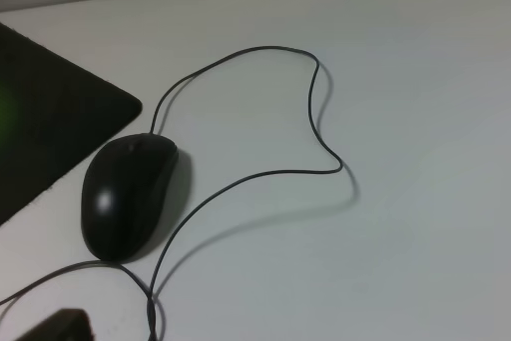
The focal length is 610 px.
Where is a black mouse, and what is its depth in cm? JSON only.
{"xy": [128, 175], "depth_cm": 44.9}
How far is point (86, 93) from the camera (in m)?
0.558
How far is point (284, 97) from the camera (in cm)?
54.8
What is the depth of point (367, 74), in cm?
56.0
